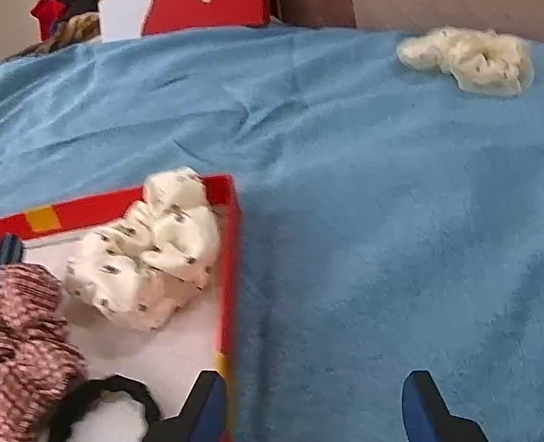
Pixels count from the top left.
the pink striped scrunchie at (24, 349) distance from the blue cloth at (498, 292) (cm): 22.7
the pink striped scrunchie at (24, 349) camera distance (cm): 16.8
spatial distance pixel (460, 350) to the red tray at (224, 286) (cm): 10.8
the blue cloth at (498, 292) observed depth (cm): 19.2
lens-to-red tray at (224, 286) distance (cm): 18.2
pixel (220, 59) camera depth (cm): 46.1
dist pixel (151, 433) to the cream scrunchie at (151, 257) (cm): 12.1
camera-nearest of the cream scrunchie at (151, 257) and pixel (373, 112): cream scrunchie at (151, 257)
